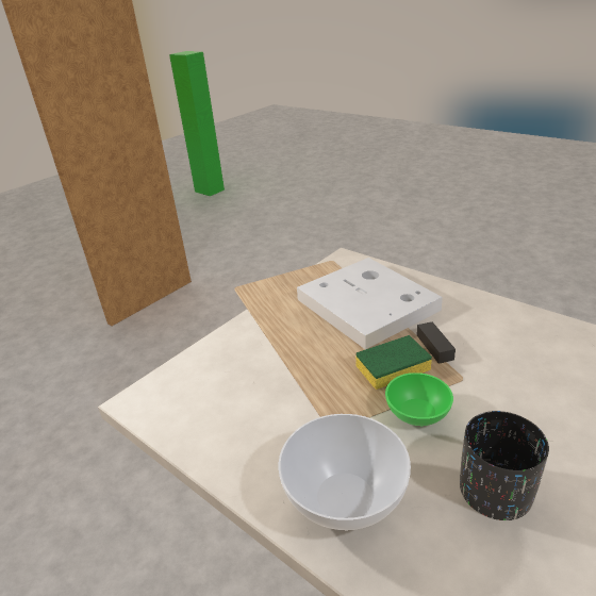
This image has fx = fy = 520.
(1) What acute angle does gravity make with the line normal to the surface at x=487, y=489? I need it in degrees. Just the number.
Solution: 89
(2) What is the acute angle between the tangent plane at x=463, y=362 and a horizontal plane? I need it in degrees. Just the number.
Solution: 0
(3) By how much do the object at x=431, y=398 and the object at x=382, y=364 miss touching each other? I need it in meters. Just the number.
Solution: 0.022
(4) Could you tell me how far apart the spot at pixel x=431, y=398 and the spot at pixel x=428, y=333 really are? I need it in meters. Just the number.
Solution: 0.142
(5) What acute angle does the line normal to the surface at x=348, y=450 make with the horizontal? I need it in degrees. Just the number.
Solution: 42
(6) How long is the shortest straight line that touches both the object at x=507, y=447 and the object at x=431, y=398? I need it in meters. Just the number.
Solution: 0.060
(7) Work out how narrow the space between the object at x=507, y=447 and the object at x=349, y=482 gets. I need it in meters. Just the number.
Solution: 0.064
